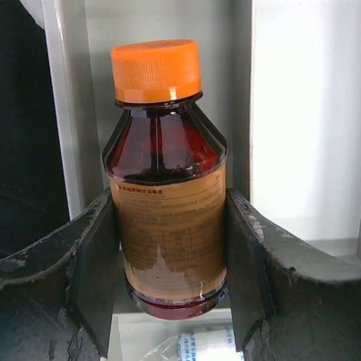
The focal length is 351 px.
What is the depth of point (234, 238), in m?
0.106
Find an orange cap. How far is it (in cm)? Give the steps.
Pixel: (155, 70)
Endpoints: (113, 76), (200, 67)
Size in the image = sqrt((200 - 113)**2 + (76 - 67)**2) = 87 px
Actual size ~ 2.7 cm
Distance = focal length * actual size / size in the image = 351 * 2.7 / 87 = 10.9 cm
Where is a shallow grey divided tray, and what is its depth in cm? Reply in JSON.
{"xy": [57, 70], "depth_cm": 12.1}
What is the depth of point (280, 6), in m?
0.151
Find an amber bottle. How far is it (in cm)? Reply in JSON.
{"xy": [168, 205], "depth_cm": 10.9}
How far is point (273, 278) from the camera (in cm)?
6.7
